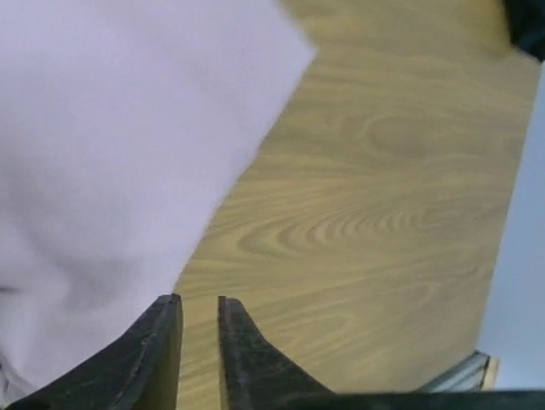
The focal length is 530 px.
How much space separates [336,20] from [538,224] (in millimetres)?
482

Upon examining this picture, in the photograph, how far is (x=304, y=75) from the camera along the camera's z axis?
12.38 inches

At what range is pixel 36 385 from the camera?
0.193 m

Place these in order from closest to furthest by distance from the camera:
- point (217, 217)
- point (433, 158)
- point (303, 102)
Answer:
point (217, 217), point (303, 102), point (433, 158)

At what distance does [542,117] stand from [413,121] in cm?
32.9

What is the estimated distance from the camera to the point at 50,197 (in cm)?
18.2

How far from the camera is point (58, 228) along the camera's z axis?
0.617ft

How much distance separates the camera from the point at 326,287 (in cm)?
38.0

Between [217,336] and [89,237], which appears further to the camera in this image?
[217,336]

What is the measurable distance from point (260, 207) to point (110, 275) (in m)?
0.118

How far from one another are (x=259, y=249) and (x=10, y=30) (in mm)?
185

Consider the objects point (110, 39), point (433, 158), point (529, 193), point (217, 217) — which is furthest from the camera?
point (529, 193)

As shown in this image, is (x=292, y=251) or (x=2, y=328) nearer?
(x=2, y=328)

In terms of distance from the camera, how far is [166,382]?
107 mm

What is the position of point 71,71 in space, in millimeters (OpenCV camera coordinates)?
(-71, -47, 182)

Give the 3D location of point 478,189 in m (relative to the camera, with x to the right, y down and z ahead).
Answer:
(0.215, -0.015, 0.577)

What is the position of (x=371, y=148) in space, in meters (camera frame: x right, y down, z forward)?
(0.070, -0.040, 0.389)

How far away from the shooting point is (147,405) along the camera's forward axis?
0.263 ft

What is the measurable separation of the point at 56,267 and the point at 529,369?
0.697 meters

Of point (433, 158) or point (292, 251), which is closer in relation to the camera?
point (292, 251)

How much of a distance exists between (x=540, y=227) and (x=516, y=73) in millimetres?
207

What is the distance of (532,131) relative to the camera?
2.210 ft

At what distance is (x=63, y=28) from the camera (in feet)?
0.593
